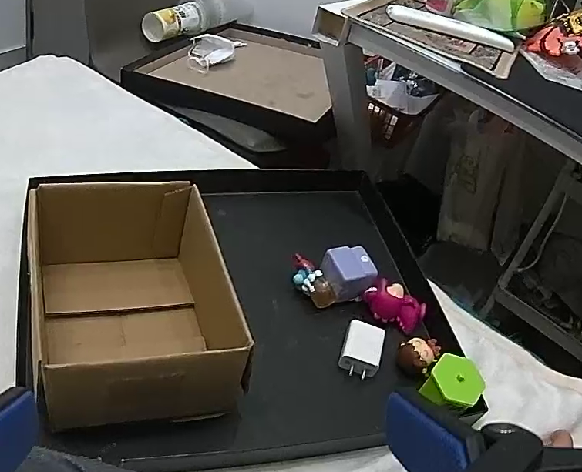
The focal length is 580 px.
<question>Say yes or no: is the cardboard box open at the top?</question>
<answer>Yes, the cardboard box is open at the top.</answer>
<question>camera to the point at <254, 1> longer than camera to the black tray seen at <281, 437>?</question>
<answer>Yes</answer>
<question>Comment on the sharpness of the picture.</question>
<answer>The picture is a little soft and grainy, but the main objects are still easy to make out.</answer>
<question>What's the range from the camera to the point at <525, 194>? Reply in plain English.</question>
<answer>About 0.939 m.</answer>
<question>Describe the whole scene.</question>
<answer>A black tray on a white surface holds an open cardboard box on the left and a cluster of small items on the right, including colourful toy figures, a white plug adapter, and purple and green blocks. Behind it are another shallow tray with a white mask-like item on it, a white container on its side, and a table with assorted objects on top. Blue and black gripper parts show at the bottom edge.</answer>
